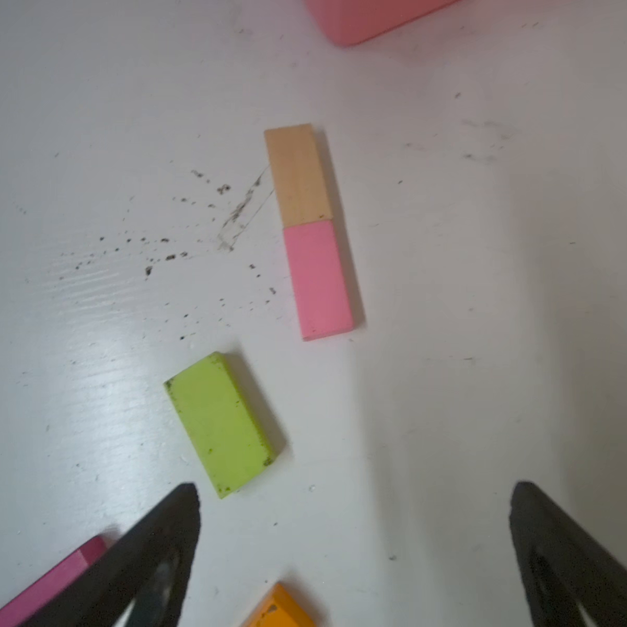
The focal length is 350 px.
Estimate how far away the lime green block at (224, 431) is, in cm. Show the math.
Actual span: about 6.2 cm
Edges: (191, 366), (250, 481)
Span in the image = sqrt((250 - 191)^2 + (481 - 366)^2) = 129 px
Depth = focal length * actual span / span in the image = 350 * 6.2 / 129 = 16.8 cm
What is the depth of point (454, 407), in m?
0.204
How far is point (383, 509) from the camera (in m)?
0.189
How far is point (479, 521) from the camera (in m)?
0.193
